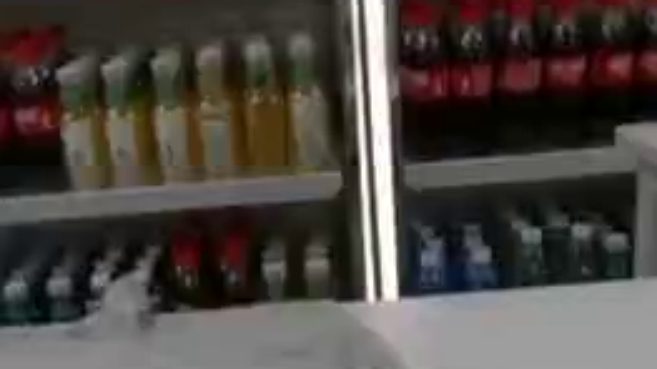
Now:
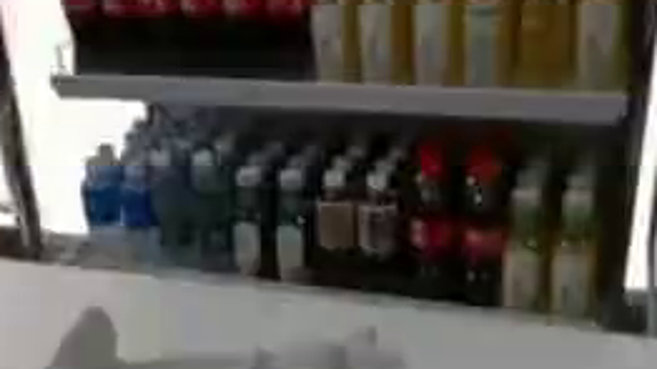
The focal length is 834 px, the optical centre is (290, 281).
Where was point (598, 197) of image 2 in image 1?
[332, 260]
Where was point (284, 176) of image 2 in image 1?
[52, 285]
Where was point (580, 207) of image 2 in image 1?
[319, 271]
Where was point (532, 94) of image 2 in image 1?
[266, 180]
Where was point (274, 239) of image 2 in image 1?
hidden
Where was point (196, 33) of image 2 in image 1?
out of view
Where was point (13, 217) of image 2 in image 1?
out of view
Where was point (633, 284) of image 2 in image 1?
hidden
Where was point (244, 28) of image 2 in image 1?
out of view
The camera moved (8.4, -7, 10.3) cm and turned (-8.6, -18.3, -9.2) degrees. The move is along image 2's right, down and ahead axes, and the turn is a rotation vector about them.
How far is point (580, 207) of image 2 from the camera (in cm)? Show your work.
In image 1: (319, 271)
Lens distortion: small
Without the rotation = (319, 271) rotated by (8.6, 18.3, 9.2) degrees = (612, 167)
Disparity in y = 167 - 207 = -40 px
Pixels from centre = 167 - 281 = -114 px
Depth = (focal length * move down - pixels from centre * move ahead) / disparity = (834 * (-7) - (-114) * 10.3) / (-40) = (-5838 - (-1174.2)) / (-40) = -4663.8 / (-40) = 116.6 cm
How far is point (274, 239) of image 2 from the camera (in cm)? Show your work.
In image 1: hidden, so can't triangulate
Depth: about 135.8 cm
